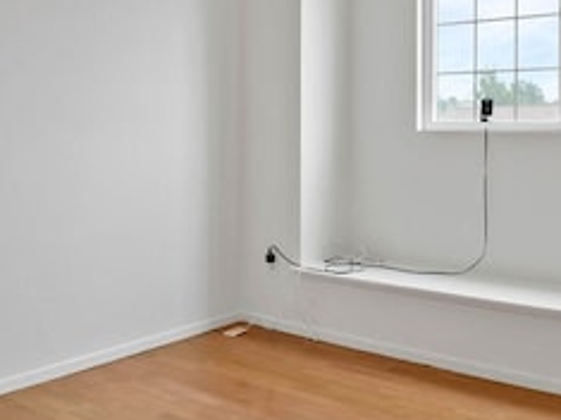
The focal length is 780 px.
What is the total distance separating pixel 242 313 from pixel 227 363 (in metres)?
0.75

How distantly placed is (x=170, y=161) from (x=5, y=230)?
1003 mm

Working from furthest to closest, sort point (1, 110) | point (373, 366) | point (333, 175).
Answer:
point (333, 175) > point (373, 366) > point (1, 110)

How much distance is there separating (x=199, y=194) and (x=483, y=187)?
4.90ft

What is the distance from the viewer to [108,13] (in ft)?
11.7

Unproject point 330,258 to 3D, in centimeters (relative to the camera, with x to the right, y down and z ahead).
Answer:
(27, 26, 441)

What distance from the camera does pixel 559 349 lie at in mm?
3373

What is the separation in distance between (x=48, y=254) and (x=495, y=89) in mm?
2413

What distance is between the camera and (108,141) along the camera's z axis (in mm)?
3645

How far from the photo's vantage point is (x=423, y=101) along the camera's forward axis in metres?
4.33

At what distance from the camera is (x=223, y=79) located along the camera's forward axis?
4264 millimetres

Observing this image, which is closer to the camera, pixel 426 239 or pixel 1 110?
pixel 1 110

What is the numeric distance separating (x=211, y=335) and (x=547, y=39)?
2316 mm

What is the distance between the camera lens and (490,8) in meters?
4.10

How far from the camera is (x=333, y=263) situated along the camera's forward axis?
14.2ft

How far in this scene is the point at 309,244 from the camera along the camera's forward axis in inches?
168

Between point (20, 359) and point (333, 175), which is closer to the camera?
point (20, 359)

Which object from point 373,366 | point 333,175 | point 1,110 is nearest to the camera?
point 1,110

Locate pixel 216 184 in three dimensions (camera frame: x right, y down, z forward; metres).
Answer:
(-0.36, -0.15, 4.28)

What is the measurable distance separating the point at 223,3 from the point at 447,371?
2220 mm

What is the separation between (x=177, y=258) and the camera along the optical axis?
4.08 metres

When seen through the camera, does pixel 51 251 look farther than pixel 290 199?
No

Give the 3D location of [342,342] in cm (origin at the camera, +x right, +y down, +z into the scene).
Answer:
(31, 65, 405)
